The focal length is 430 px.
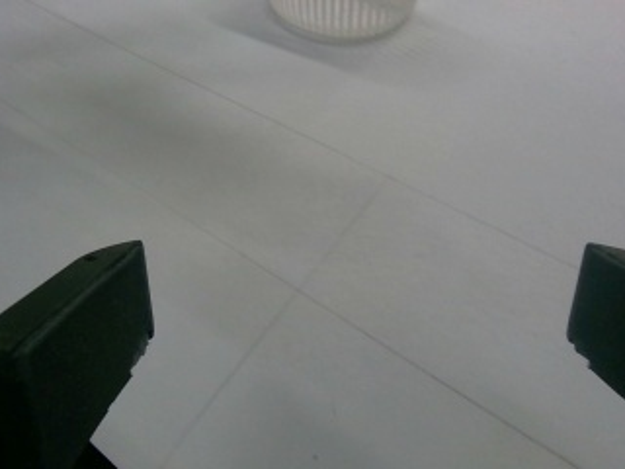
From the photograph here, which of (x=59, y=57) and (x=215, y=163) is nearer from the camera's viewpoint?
(x=215, y=163)

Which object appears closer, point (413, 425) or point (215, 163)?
point (413, 425)

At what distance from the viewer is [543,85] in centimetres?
29.8

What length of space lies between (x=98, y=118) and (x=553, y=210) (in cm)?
29.9

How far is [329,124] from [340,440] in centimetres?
19.2

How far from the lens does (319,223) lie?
240mm

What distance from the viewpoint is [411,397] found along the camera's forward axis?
0.187m

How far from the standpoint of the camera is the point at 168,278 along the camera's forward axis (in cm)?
22.4

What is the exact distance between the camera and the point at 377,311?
0.210 meters

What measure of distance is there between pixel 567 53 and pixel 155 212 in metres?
0.319

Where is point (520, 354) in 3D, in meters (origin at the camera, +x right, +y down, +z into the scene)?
(0.097, 0.056, 0.196)

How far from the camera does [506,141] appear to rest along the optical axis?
0.270 metres

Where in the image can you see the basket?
(342, 10)

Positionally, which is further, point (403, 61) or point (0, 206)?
point (403, 61)

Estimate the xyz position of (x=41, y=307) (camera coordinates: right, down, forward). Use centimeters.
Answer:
(-4.1, 1.1, 6.4)

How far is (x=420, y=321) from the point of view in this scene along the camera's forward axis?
206 millimetres

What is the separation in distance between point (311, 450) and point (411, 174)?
16.1cm

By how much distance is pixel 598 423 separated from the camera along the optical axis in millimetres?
178
